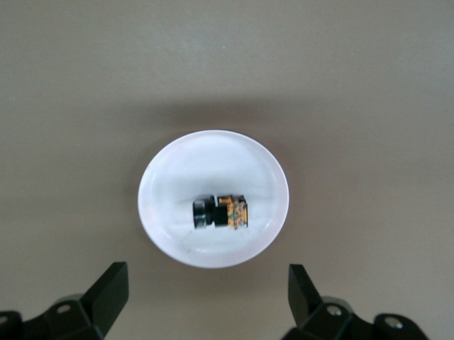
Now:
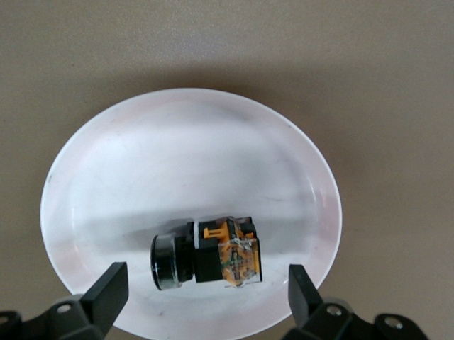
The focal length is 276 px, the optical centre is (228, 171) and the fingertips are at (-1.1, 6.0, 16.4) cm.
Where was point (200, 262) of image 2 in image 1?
[217, 214]
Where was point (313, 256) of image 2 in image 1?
[274, 218]
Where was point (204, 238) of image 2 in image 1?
[219, 203]
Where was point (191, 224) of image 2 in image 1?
[212, 196]
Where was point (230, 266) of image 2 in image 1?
[232, 217]
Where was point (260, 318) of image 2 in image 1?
[246, 251]
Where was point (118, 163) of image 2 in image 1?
[177, 163]
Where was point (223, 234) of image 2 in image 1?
[229, 201]
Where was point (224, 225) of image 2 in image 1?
[229, 198]
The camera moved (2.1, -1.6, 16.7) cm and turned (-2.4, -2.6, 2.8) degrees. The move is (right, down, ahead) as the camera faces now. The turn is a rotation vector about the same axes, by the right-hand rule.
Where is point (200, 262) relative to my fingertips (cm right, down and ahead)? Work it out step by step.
In image 1: (217, 214)
Lens distortion: small
With the camera's turn undone = (217, 214) rotated by (2.4, 2.6, -2.8) degrees = (231, 202)
Disparity in y = 202 - 262 = -60 px
Pixels from centre = 202 - 171 = 31 px
Depth = (focal length * move down - pixels from centre * move ahead) / disparity = (276 * (-1.6) - 31 * 16.7) / (-60) = (-441.6 - 517.7) / (-60) = -959.3 / (-60) = 16.0 cm
Right of the camera = (x - centre x) * depth / focal length = (200 - 228) * 16.0 / 276 = -1.6 cm
Down from the camera = (y - centre y) * depth / focal length = (262 - 171) * 16.0 / 276 = 5.3 cm
From the fingertips = (right, down, depth) - fingertips = (-1.6, 5.3, 16.0) - (-1.1, 6.0, 16.4) = (-0.5, -0.7, -0.4) cm
Between the fingers? yes
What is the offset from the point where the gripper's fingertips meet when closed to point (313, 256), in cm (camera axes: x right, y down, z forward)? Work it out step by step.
In image 1: (274, 218)
Lens distortion: small
With the camera's turn undone = (274, 218) rotated by (2.4, 2.6, -2.8) degrees = (289, 204)
Disparity in y = 204 - 256 = -52 px
Pixels from centre = 204 - 171 = 33 px
Depth = (focal length * move down - pixels from centre * move ahead) / disparity = (276 * (-1.6) - 33 * 16.7) / (-52) = (-441.6 - 551.1) / (-52) = -992.7 / (-52) = 19.1 cm
Right of the camera = (x - centre x) * depth / focal length = (313 - 228) * 19.1 / 276 = 5.9 cm
Down from the camera = (y - centre y) * depth / focal length = (256 - 171) * 19.1 / 276 = 5.9 cm
From the fingertips = (right, down, depth) - fingertips = (5.9, 5.9, 19.1) - (-1.1, 6.0, 16.4) = (7.0, -0.1, 2.7) cm
Between the fingers? no
